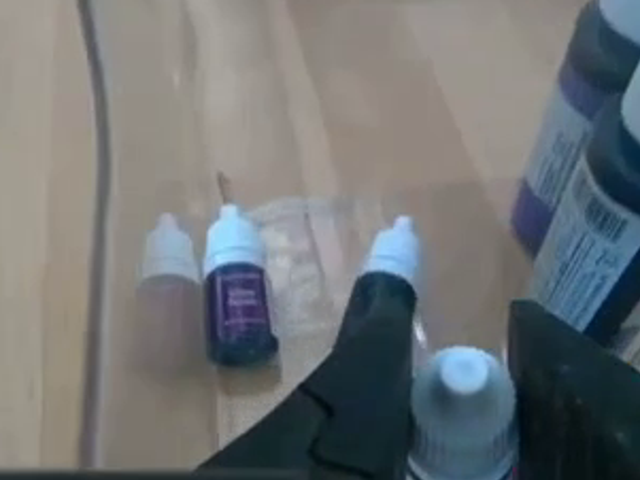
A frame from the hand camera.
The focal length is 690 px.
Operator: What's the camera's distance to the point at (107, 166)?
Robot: Looking through the camera, the point at (107, 166) is about 24.0 centimetres away.
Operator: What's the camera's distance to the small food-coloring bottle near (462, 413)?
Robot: Looking through the camera, the small food-coloring bottle near (462, 413) is about 8.9 centimetres away.
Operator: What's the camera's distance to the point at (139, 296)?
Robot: Looking through the camera, the point at (139, 296) is about 21.0 centimetres away.
